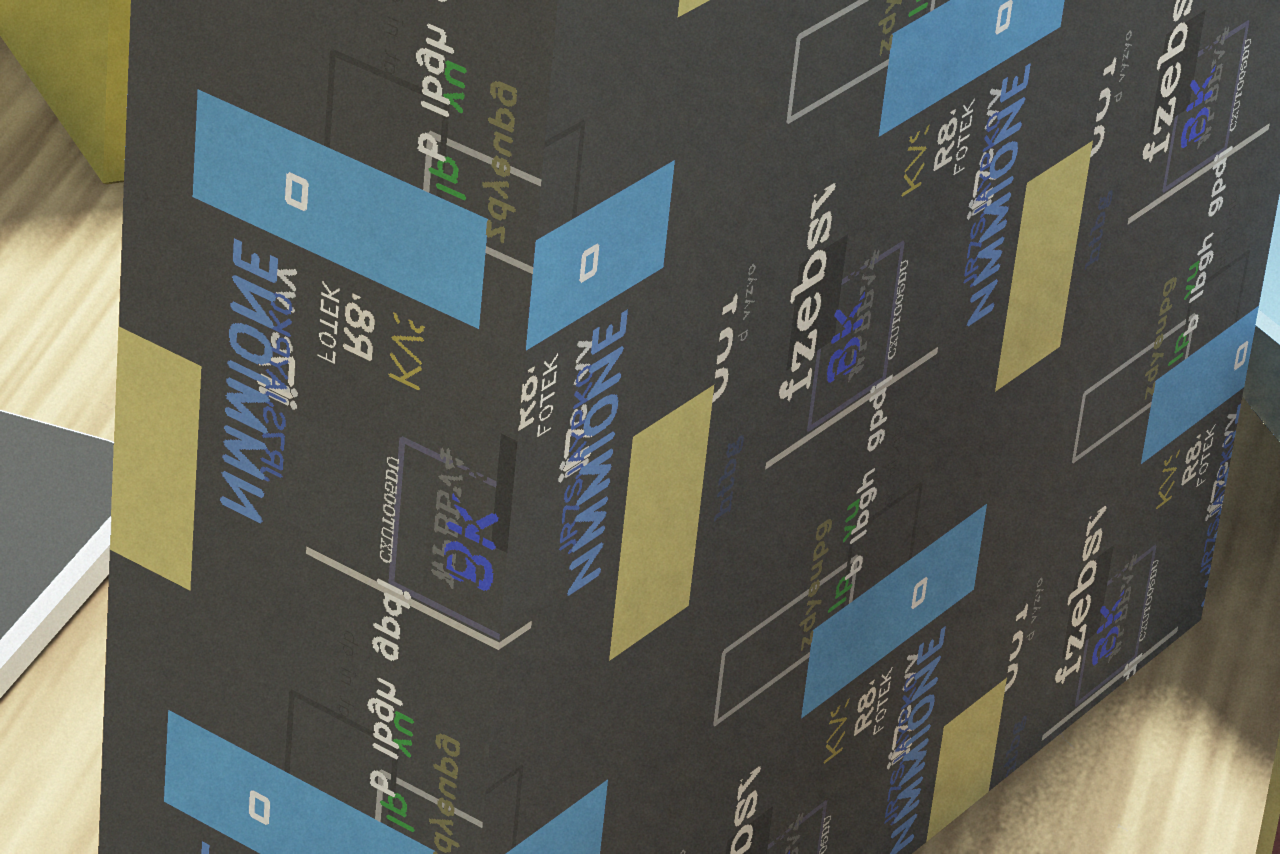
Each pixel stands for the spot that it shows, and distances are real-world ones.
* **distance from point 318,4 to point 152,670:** 10 cm
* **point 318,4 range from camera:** 49 cm
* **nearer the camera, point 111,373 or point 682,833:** point 682,833
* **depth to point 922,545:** 59 cm
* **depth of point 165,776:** 56 cm
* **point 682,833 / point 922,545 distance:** 5 cm
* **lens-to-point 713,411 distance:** 53 cm
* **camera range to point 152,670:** 55 cm
